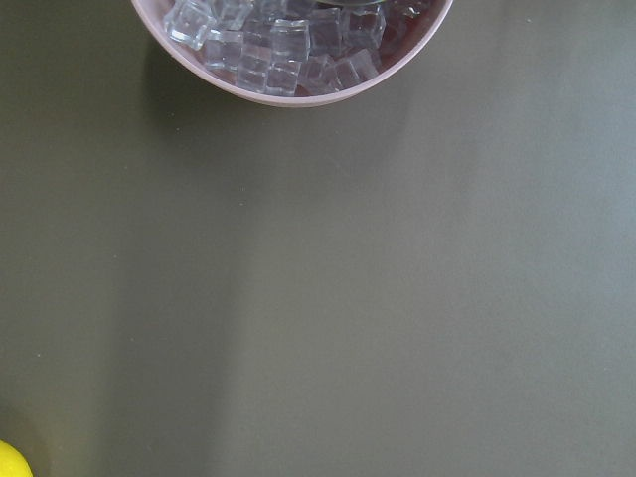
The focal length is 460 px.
In this image, the depth of the spot at (x=386, y=120) is roughly 14.2 inches.
The Euclidean distance from the spot at (x=371, y=104) to the spot at (x=386, y=120) measures 0.7 inches.
From where the picture was taken, the spot at (x=499, y=233) is about 14.3 inches away.
The spot at (x=579, y=365) appears at a camera distance of 14.5 inches.
The spot at (x=371, y=104) appears at a camera distance of 14.1 inches.
The spot at (x=36, y=69) sits 13.7 inches from the camera.
The photo places the spot at (x=295, y=260) at a depth of 14.1 inches.
A straight line from the spot at (x=295, y=260) to the spot at (x=36, y=69) would be 9.7 inches long.
